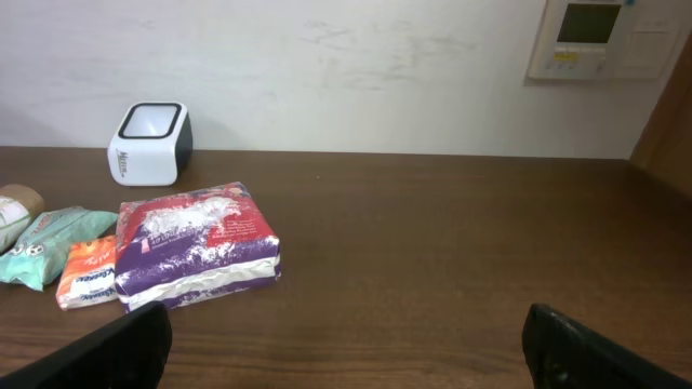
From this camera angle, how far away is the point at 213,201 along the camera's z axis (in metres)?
0.352

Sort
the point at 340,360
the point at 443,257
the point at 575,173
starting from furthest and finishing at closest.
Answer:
the point at 575,173 → the point at 443,257 → the point at 340,360

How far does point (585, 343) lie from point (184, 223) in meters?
0.311

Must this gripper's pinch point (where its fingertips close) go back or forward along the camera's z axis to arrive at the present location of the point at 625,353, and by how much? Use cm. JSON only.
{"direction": "back", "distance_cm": 2.9}

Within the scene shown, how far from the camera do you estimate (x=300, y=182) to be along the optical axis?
0.518 meters

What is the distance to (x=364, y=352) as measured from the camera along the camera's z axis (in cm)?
27.5

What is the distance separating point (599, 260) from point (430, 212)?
0.191m

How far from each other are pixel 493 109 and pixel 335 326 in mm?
460

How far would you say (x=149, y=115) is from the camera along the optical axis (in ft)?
1.697

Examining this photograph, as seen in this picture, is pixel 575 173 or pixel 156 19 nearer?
pixel 156 19

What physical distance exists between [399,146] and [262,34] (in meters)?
0.285

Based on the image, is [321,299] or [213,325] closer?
[213,325]

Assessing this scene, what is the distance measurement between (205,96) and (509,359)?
21.43 inches

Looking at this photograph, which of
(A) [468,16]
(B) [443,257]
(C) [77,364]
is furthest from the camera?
(A) [468,16]

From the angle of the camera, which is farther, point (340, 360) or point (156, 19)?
point (156, 19)

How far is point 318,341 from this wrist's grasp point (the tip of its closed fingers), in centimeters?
20.8

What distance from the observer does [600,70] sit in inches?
21.36

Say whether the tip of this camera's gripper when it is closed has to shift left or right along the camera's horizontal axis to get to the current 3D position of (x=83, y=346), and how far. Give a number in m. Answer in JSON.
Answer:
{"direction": "left", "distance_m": 0.051}

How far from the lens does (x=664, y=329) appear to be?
0.304 metres

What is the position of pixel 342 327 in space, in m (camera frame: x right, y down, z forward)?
(-0.001, 0.114, 0.295)

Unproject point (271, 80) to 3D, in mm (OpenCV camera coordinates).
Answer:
(-113, -179, 557)

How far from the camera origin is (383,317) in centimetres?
30.7

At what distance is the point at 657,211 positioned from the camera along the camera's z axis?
0.480m

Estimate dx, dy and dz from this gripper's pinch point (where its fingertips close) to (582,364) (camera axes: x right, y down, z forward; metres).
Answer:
(0.050, 0.001, -0.023)

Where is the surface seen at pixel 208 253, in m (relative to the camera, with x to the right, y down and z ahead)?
(-0.112, 0.050, 0.292)

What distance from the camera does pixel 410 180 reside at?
0.533 metres

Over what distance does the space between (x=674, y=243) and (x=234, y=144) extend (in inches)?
24.98
